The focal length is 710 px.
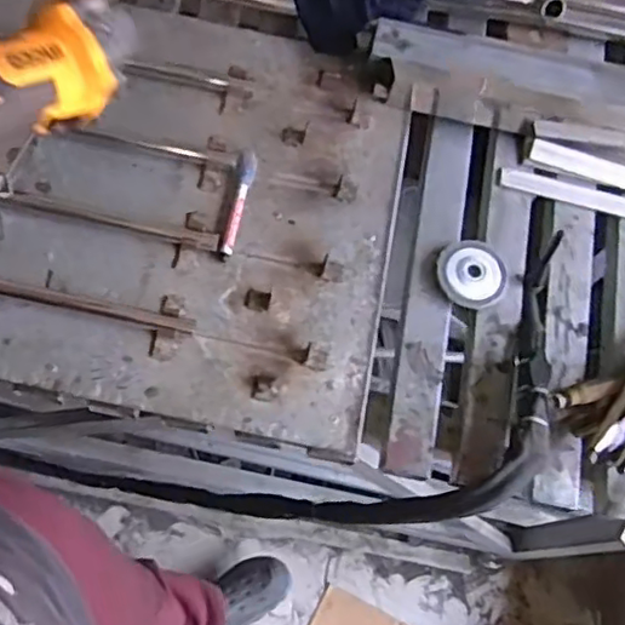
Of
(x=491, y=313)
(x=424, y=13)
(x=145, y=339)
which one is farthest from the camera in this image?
(x=424, y=13)

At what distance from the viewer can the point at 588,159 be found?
868 millimetres

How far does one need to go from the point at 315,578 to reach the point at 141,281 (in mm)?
977

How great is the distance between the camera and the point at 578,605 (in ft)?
5.04

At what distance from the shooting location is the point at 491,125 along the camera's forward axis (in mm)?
867

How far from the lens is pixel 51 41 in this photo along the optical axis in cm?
50.0

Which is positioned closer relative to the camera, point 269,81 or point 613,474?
point 613,474

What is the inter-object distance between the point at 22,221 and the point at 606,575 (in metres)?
1.36

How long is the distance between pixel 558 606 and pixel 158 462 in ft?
3.03

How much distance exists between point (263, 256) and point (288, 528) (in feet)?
3.04

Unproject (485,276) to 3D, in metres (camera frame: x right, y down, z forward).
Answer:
(0.183, -0.035, 0.788)

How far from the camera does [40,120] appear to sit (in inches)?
19.85

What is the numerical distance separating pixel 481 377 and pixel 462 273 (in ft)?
0.38

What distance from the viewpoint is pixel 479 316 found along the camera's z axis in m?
0.78

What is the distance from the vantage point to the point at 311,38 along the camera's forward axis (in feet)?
2.81

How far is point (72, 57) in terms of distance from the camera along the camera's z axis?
506 mm

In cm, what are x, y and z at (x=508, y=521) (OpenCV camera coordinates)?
(37.8, 41.1, 138.7)

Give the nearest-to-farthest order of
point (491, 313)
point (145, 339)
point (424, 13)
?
point (145, 339), point (491, 313), point (424, 13)

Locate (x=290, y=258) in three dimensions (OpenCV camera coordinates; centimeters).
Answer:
(-2.6, -5.5, 76.4)

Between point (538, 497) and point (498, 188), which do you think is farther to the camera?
point (498, 188)

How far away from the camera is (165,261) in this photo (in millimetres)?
741

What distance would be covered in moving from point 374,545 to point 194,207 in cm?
100.6

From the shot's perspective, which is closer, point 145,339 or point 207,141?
point 145,339
